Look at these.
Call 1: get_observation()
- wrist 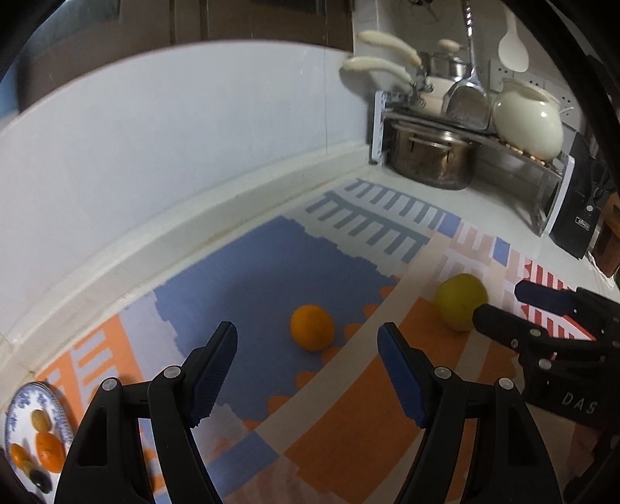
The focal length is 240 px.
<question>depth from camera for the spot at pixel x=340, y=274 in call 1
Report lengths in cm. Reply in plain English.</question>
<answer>23.3 cm or so.</answer>
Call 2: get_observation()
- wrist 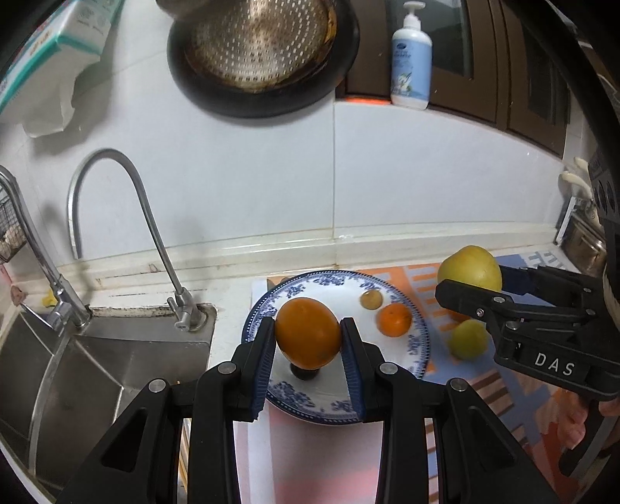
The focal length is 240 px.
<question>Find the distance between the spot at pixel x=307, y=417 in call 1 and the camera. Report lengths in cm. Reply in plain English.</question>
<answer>The camera is 13.5 cm from the spot at pixel x=307, y=417 in call 1.</answer>
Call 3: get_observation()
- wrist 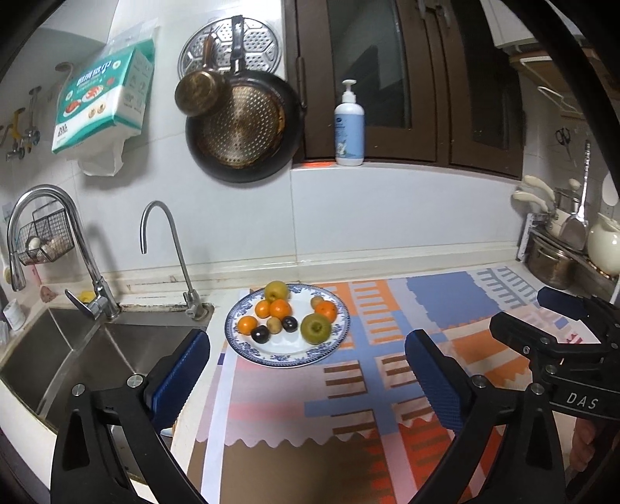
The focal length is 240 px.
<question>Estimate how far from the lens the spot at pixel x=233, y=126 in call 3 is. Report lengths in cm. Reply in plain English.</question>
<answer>That's 34.7 cm.</answer>
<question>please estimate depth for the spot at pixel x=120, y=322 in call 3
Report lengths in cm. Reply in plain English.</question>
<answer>43.0 cm from the camera.</answer>
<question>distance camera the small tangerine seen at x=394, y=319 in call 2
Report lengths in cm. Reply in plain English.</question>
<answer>Roughly 24.6 cm.</answer>
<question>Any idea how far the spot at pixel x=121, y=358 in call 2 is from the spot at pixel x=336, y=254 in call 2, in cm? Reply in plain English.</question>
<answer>approx 37.5 cm</answer>
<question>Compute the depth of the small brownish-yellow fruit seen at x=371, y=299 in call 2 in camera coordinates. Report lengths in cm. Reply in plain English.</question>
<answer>It's 29.1 cm away.</answer>
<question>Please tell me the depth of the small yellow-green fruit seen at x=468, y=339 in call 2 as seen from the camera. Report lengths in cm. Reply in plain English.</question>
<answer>I'd estimate 21.0 cm.</answer>
